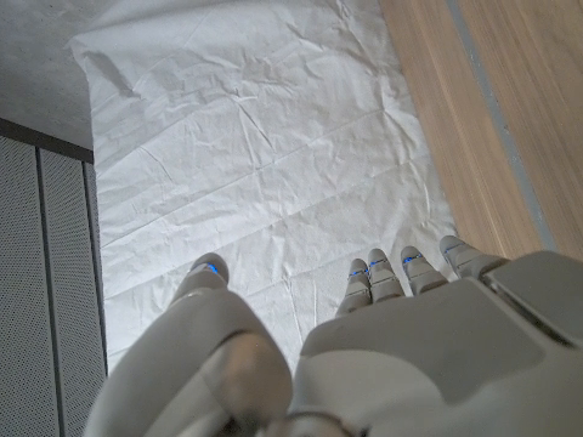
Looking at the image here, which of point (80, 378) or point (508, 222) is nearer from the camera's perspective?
point (508, 222)

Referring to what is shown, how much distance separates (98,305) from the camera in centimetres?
134.5

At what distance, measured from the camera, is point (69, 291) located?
4.200 feet

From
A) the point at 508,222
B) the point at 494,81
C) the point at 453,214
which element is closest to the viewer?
the point at 494,81

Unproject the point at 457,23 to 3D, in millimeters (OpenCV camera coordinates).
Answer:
(166, -178, 260)

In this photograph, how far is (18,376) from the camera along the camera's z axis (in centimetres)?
107.8

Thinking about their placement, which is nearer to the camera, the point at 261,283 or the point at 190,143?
the point at 261,283

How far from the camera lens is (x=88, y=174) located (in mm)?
1508

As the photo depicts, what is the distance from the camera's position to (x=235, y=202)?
61.7 centimetres

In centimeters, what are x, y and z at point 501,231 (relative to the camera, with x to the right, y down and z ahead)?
(24.0, 1.3, 28.4)

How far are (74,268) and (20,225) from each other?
0.245 metres

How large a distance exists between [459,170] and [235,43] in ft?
1.957

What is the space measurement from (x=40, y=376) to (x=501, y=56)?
1.603m

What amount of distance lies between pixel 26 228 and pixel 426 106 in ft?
5.129

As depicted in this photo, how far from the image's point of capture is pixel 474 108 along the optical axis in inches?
10.65

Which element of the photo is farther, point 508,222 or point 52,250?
point 52,250

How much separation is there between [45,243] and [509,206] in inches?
64.23

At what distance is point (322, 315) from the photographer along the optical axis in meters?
0.500

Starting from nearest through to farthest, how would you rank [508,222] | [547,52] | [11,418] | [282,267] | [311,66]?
[547,52] → [508,222] → [282,267] → [311,66] → [11,418]

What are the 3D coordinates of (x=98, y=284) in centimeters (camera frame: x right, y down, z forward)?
(-90.6, 29.5, 137.4)

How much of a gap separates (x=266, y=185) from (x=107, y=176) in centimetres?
48.3

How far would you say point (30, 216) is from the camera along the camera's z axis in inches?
49.97

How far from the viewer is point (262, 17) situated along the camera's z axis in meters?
0.657
